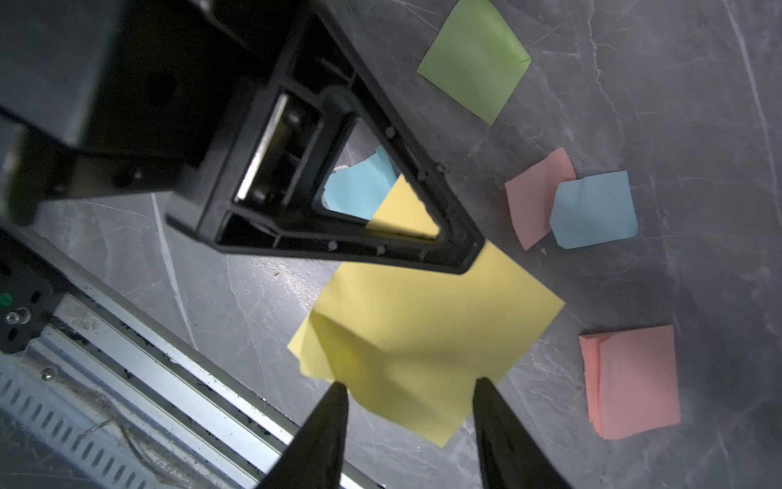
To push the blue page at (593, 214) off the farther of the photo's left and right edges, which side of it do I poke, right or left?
right

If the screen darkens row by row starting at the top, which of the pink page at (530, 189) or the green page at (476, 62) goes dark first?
the green page

